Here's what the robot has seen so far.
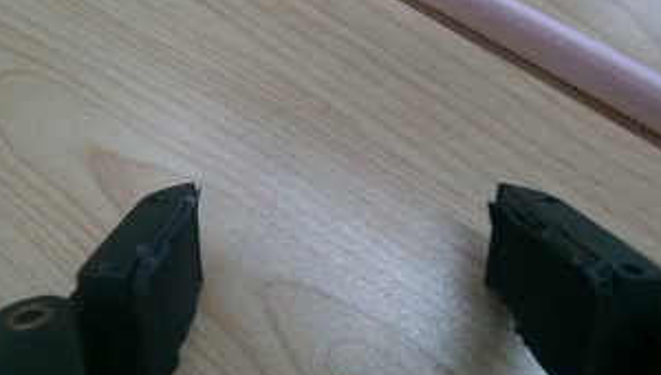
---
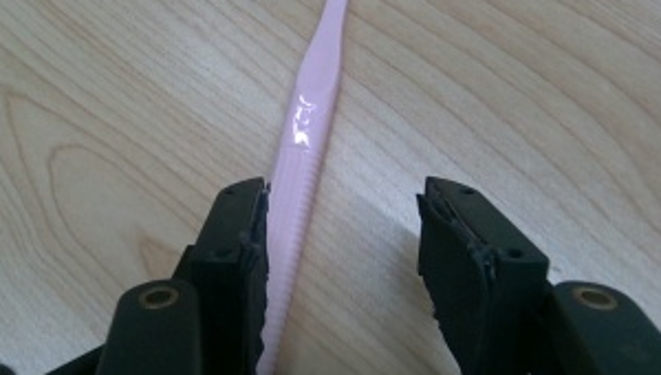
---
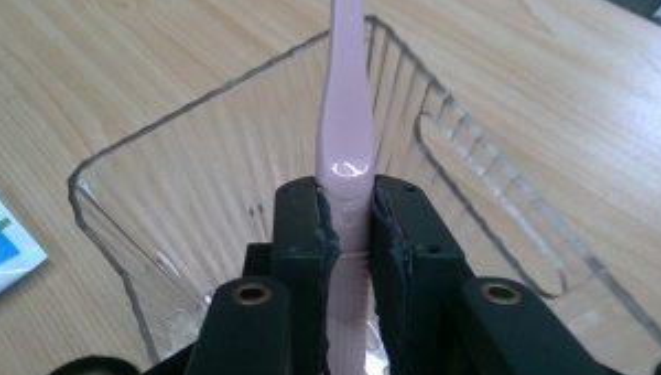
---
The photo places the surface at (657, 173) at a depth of 0.241 metres.
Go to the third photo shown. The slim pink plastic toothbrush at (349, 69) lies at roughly 0.104 metres from the camera.
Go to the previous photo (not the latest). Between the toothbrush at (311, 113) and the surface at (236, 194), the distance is 0.055 metres.
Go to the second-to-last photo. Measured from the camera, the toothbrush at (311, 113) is 0.139 metres away.
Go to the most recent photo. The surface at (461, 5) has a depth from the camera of 0.297 metres.
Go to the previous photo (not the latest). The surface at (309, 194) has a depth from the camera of 0.132 metres.
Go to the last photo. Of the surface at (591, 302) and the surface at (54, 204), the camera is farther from the surface at (54, 204).
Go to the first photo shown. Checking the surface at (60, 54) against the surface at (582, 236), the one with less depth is the surface at (582, 236).
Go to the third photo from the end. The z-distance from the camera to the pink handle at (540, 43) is 0.131 metres.
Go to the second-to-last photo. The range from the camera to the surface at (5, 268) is 0.131 metres.
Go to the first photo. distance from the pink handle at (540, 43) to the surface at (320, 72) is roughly 0.060 metres
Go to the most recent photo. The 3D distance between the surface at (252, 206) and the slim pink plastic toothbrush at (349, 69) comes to 0.079 metres.
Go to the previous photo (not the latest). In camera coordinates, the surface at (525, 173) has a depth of 0.131 metres.
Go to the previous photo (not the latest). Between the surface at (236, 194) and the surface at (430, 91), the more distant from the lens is the surface at (430, 91).
